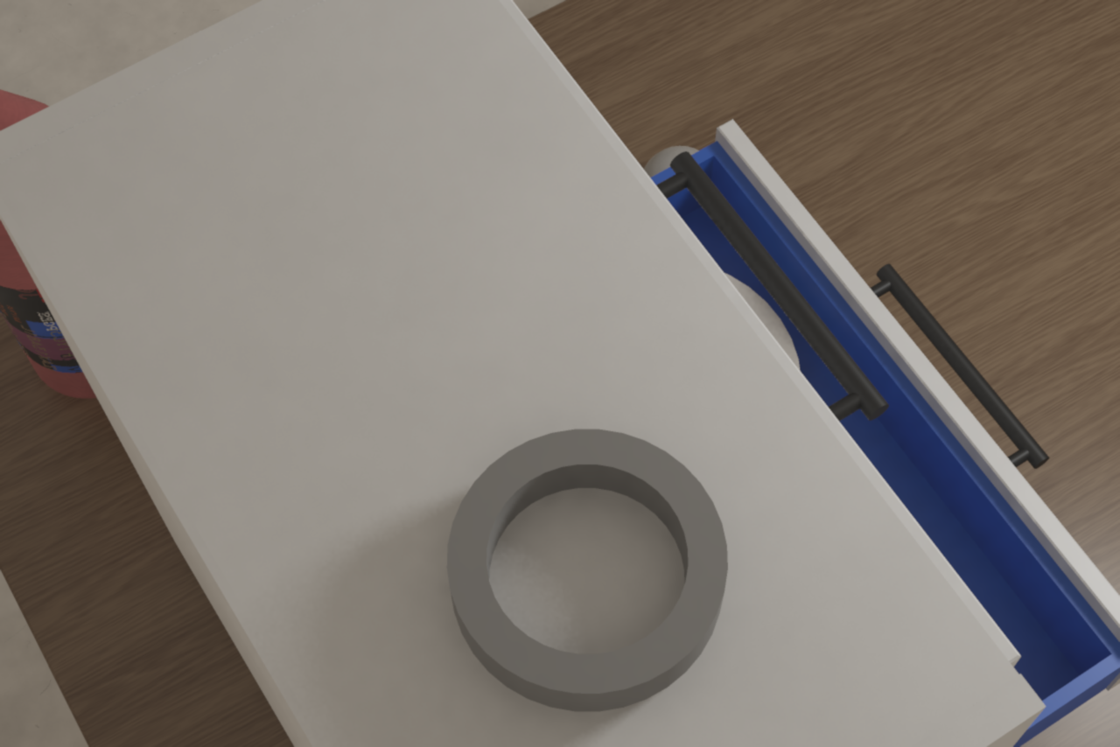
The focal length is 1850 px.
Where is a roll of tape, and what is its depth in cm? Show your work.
Location: (604, 471)
Opposite edges: (587, 429), (587, 710)
Span in pixels = 710 - 429 = 281 px
Actual span ≈ 10.8 cm
Depth = focal length · actual span / span in pixels = 1850 · 10.8 / 281 = 71.1 cm
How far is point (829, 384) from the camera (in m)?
1.148
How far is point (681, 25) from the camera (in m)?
1.399
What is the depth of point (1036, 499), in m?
1.039
